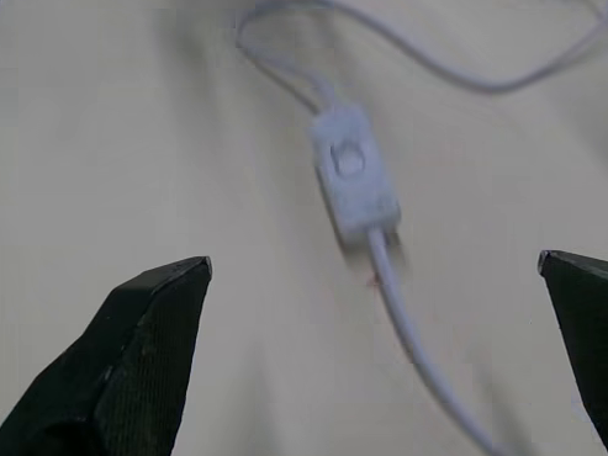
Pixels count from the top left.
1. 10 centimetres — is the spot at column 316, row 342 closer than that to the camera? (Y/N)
N
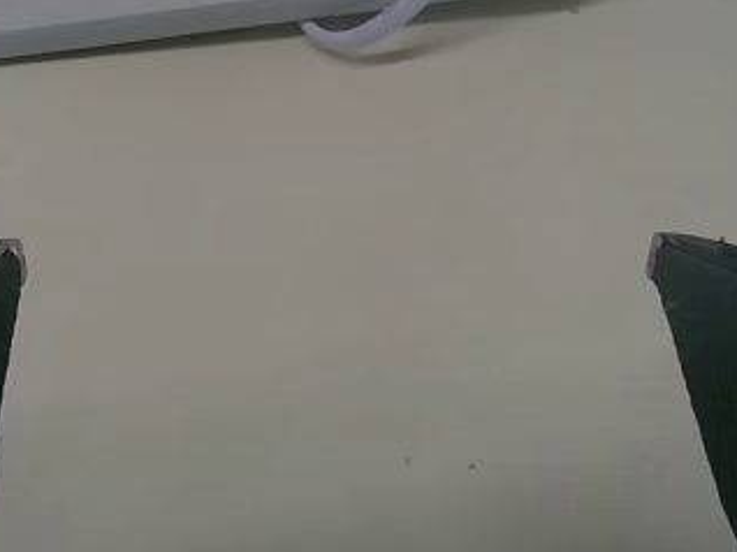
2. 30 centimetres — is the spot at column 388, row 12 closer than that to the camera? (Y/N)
Y
